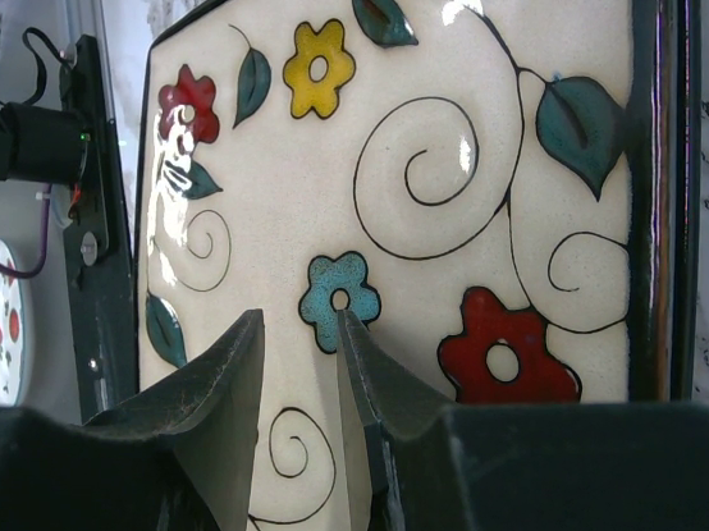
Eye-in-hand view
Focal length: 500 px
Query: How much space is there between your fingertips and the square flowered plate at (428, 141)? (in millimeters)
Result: 64 millimeters
